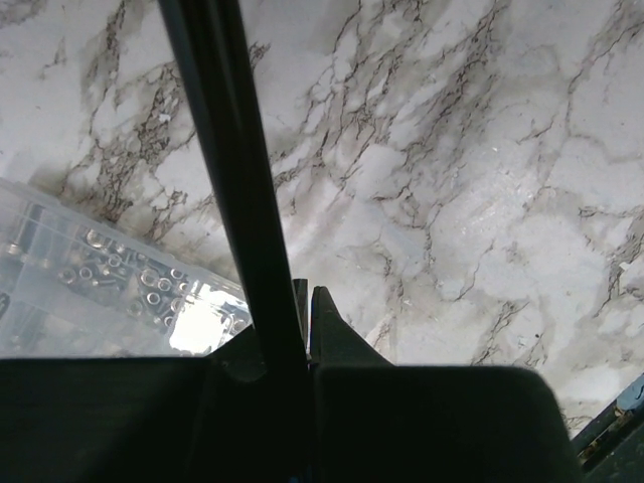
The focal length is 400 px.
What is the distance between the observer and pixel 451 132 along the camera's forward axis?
285mm

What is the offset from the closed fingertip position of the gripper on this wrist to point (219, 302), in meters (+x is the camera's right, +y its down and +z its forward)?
(-0.072, 0.023, 0.145)

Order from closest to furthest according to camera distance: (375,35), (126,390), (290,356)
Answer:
(126,390) < (290,356) < (375,35)

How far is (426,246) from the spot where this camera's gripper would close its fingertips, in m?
0.168

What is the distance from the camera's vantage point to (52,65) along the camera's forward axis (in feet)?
0.928

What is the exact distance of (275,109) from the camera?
284mm

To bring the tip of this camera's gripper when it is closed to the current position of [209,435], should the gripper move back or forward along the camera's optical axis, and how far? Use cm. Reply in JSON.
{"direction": "back", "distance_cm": 11.3}

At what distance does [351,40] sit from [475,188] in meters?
0.139

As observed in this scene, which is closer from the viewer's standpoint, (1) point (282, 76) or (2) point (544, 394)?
(2) point (544, 394)

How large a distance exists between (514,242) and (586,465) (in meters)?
0.198

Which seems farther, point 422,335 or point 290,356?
point 422,335

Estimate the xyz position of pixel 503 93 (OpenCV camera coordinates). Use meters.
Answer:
(0.129, -0.110, 0.281)

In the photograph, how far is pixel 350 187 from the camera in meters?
0.290

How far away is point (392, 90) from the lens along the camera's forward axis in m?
0.282

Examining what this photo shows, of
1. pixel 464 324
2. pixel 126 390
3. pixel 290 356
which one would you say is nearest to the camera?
pixel 126 390

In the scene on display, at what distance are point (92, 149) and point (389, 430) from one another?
0.325 m

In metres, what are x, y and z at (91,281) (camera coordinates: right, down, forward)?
(-0.175, 0.026, 0.293)

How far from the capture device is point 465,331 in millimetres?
301

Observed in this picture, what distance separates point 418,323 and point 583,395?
0.473 ft

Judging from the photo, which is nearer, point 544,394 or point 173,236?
point 544,394

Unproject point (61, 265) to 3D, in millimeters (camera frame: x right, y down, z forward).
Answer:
(-194, 14, 288)

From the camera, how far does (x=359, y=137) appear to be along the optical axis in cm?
28.6

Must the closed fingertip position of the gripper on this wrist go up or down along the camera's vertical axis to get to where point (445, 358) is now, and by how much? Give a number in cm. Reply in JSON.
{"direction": "down", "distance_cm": 6.8}

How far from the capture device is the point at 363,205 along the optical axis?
0.291 meters

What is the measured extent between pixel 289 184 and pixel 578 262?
0.736 feet

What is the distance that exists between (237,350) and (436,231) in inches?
9.25

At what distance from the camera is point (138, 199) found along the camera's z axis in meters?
0.293
